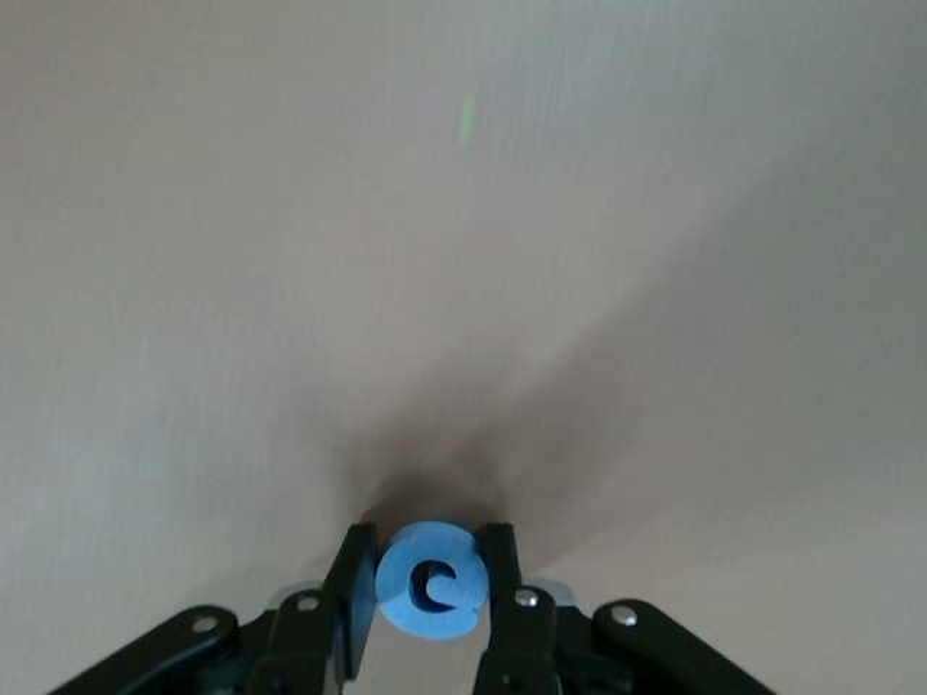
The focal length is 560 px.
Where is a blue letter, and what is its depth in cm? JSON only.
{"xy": [430, 581], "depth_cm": 14.4}
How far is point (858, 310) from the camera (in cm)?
15.2
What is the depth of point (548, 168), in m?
0.147
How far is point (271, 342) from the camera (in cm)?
15.4
